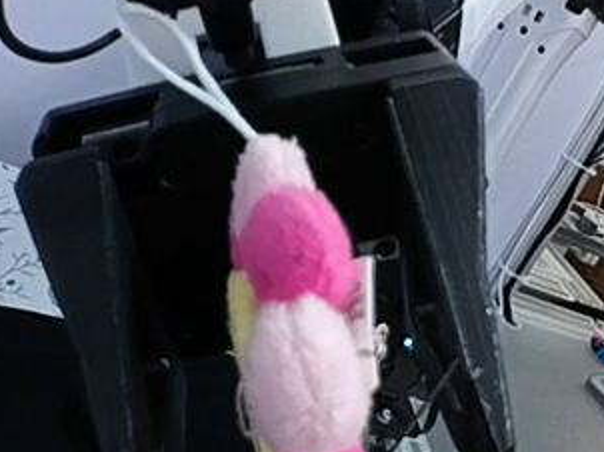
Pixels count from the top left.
How far back from the lens is the spot at (351, 441)?
A) 4.0 centimeters
B) 6.8 centimeters
B
I'm trying to tell which is farther from the camera, the spot at (467, 157) or the spot at (491, 101).
A) the spot at (467, 157)
B) the spot at (491, 101)
B
Say how far the spot at (491, 101) is from the spot at (347, 101).
A) 70.3 centimeters
B) 35.6 centimeters
B
From where the camera stands, is the spot at (347, 101) or the spot at (579, 339) closer?
A) the spot at (347, 101)
B) the spot at (579, 339)
A
Give me the range from the camera to the spot at (517, 221).
A) 357.7 centimeters
B) 36.9 centimeters
C) 167.7 centimeters
D) 78.7 centimeters
D
Tell me how far into the scene the spot at (317, 63) sits, measured from the camera.
A) 15.4 centimeters
B) 143.7 centimeters
C) 68.3 centimeters
D) 32.5 centimeters
A
